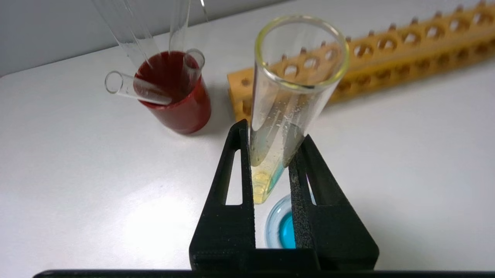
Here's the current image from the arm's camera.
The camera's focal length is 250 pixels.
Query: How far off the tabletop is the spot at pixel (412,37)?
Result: 0.076 m
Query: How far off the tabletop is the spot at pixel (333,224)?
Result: 0.248 m
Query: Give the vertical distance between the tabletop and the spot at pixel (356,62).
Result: 0.086 m
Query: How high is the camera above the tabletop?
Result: 0.328 m
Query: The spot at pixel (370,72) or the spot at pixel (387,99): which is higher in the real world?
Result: The spot at pixel (370,72)
